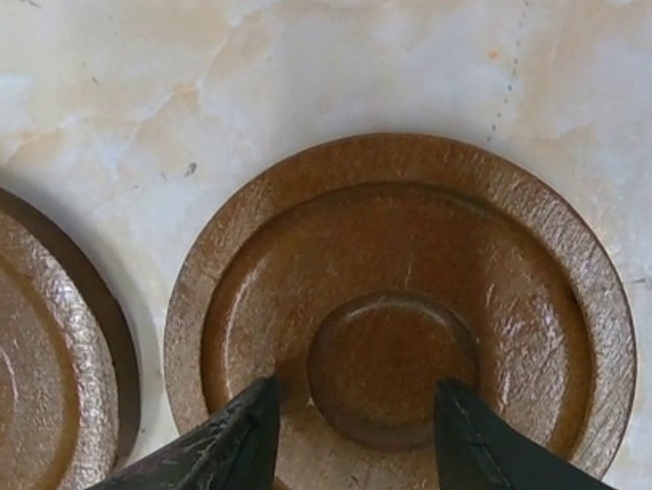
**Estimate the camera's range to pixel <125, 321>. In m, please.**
0.160 m

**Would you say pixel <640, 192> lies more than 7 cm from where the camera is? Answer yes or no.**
yes

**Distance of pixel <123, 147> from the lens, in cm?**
15.4 cm

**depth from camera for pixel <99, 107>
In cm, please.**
15.4 cm

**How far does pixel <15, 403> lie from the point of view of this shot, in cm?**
16.0 cm

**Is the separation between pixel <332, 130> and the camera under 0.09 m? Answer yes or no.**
no

